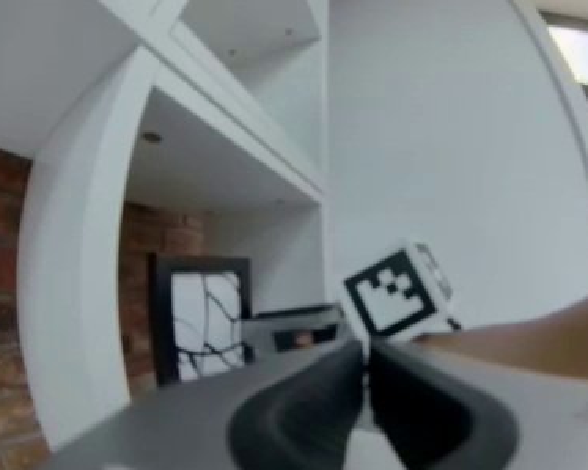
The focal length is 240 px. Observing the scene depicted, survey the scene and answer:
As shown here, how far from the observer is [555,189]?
408 mm

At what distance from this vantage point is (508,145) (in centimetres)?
48.4

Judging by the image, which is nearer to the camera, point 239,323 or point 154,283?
point 154,283

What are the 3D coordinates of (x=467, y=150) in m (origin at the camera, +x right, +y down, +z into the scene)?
(0.495, -0.253, 0.540)

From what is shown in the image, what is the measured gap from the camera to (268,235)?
363 millimetres

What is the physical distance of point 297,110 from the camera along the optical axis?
0.37 m

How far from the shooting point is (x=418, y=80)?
62.6cm

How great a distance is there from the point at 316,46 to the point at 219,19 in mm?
188

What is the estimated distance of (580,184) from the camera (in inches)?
14.36

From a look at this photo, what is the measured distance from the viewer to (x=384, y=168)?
645 millimetres

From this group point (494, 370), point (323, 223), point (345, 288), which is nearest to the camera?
point (494, 370)

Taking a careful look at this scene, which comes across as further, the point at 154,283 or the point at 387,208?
the point at 387,208

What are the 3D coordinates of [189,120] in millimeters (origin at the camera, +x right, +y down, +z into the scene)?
(-67, -68, 138)

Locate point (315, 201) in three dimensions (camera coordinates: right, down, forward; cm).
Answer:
(2.8, -4.5, 32.3)

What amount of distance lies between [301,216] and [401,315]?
0.22 m

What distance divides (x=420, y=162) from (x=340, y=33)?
0.69 m

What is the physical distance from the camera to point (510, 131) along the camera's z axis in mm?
483

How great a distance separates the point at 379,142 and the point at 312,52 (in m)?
0.37

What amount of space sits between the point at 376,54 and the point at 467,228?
71.7 cm

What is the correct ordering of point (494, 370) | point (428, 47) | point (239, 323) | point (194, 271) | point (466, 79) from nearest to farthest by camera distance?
point (494, 370)
point (194, 271)
point (239, 323)
point (466, 79)
point (428, 47)

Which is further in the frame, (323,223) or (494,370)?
(323,223)

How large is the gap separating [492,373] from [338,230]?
63.8 cm

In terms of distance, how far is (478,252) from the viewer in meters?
0.51
